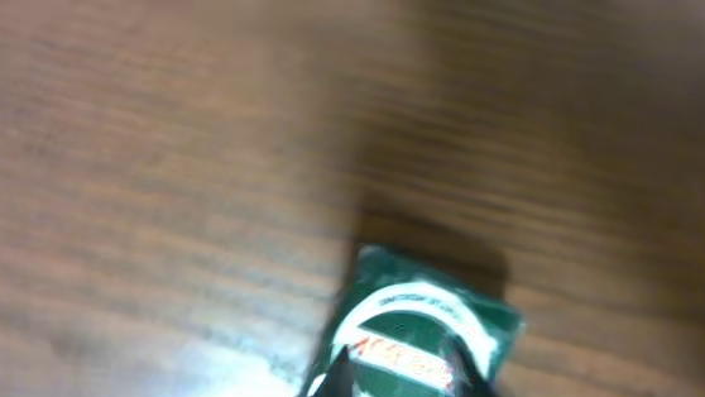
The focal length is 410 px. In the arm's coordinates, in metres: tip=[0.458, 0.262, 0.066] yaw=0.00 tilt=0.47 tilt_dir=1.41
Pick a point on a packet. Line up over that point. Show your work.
Packet: pixel (409, 307)
Spot straight below the gripper: (380, 335)
Error right in the picture ≈ 0.010 m
Error up in the picture ≈ 0.009 m
Picture right, in the arm's axes = (cos(yaw), sin(yaw)) = (cos(0.00), sin(0.00)) = (1.000, 0.000)
Picture up, in the arm's axes = (-sin(yaw), cos(yaw)) = (0.000, 1.000)
Move = error right · picture right + error up · picture up = 0.010 · (1.000, 0.000) + 0.009 · (0.000, 1.000) = (0.010, 0.009) m
Target = tip + move = (0.458, 0.262) + (0.010, 0.009) = (0.468, 0.271) m
Length of the move = √(0.010² + 0.009²) = 0.013 m
Lined up to begin with (within 0.02 m)? 0.013 < 0.02, so yes
